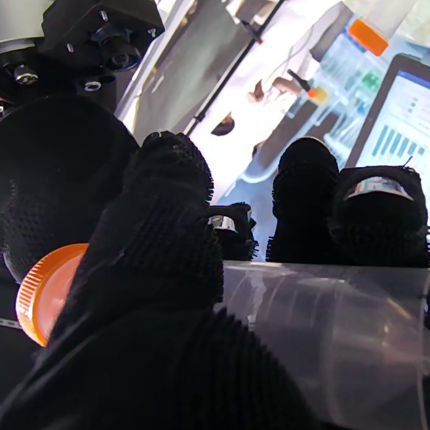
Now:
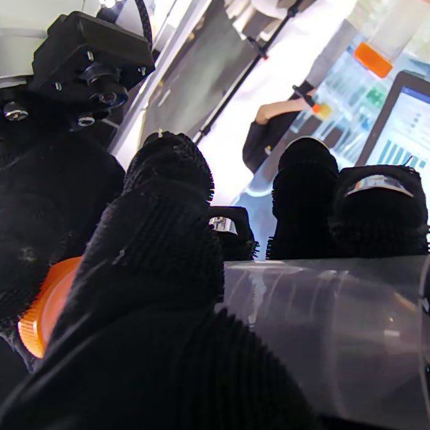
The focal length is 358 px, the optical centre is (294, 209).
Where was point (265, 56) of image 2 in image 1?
[260, 40]
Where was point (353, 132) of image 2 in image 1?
[349, 116]
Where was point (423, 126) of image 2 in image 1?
[420, 111]
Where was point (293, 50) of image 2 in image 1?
[288, 34]
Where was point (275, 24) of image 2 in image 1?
[269, 7]
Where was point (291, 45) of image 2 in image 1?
[286, 29]
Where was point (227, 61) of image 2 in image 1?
[221, 46]
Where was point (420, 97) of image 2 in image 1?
[417, 81]
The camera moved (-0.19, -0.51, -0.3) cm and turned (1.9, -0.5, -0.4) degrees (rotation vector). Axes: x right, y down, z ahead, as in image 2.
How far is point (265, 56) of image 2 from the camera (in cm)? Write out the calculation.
Match in image 1: (260, 40)
Lens distortion: small
Without the rotation = (260, 40) rotated by (-1.9, 0.5, 0.4) degrees = (265, 54)
Shift in y = 54 − 56 = -2 px, too small to triangulate
Depth ≈ 144.0 cm
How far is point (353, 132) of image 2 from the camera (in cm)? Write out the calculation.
Match in image 1: (349, 116)
Lens distortion: small
Without the rotation = (349, 116) rotated by (-1.9, 0.5, 0.4) degrees = (352, 129)
Shift in y = 129 − 132 = -3 px, too small to triangulate
Depth ≈ 96.6 cm
